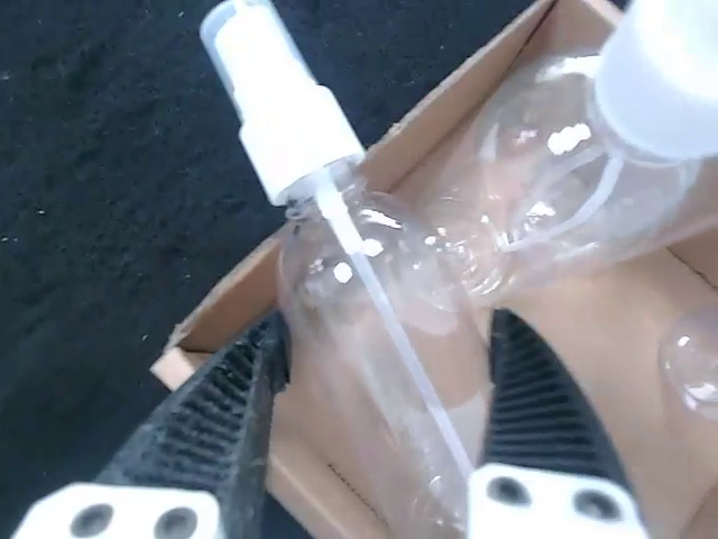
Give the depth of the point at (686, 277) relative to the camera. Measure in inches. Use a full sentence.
The z-distance from the camera to the point at (686, 277) is 6.9 in.
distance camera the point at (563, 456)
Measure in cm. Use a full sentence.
Along the camera's viewing axis, the point at (563, 456) is 8.5 cm out.
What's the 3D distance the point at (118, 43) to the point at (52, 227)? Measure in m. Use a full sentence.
Taking depth into account, the point at (118, 43) and the point at (52, 227) are 0.069 m apart.
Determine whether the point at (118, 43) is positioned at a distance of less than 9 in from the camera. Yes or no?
yes
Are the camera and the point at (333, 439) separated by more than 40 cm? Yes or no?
no
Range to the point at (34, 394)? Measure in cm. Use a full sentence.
The distance from the camera to the point at (34, 394) is 15.6 cm.
